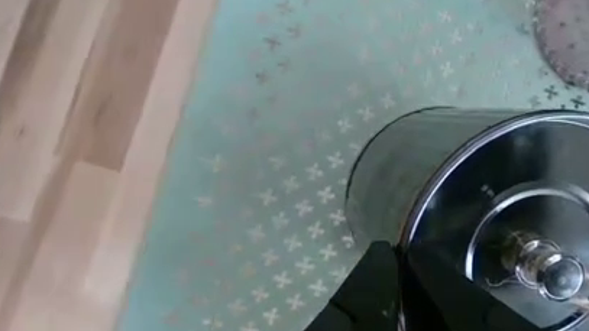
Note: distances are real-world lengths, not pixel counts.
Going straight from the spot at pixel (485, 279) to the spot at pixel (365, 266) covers 1.5 inches.
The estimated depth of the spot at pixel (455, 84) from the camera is 8.5 inches.
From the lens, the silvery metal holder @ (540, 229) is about 4.2 inches away.
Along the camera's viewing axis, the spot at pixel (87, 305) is 13.4 inches out.
